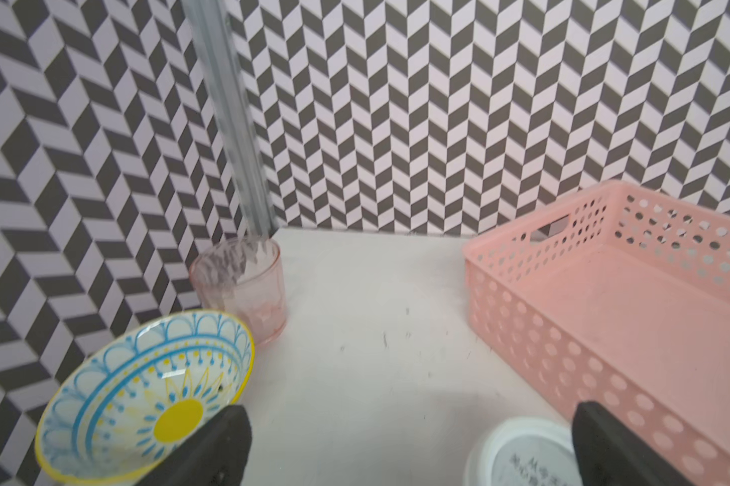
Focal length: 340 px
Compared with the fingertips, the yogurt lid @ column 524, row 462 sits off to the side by 2.5 inches to the right.
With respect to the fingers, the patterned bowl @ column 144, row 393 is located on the left.
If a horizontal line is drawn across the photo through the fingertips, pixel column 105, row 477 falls below it.
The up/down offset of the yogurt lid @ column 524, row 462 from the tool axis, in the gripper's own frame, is 3.2 inches down.
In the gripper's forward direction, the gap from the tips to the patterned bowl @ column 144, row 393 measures 4.1 inches.
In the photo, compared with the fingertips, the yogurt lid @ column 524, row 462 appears lower.
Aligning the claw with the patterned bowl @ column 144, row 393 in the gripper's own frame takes 7.1 inches to the left and 5.3 inches down.
